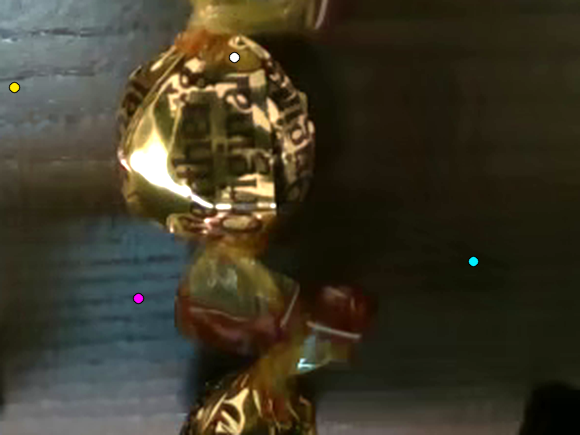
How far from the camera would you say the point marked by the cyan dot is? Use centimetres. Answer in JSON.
{"answer_cm": 9.6}
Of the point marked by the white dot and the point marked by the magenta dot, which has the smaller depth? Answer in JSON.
{"answer": "point marked by the white dot"}
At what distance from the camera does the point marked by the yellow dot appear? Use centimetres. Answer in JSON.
{"answer_cm": 7.9}
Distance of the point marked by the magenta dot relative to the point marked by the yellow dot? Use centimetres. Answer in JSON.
{"answer_cm": 3.5}
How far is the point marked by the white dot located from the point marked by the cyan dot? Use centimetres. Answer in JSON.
{"answer_cm": 4.8}
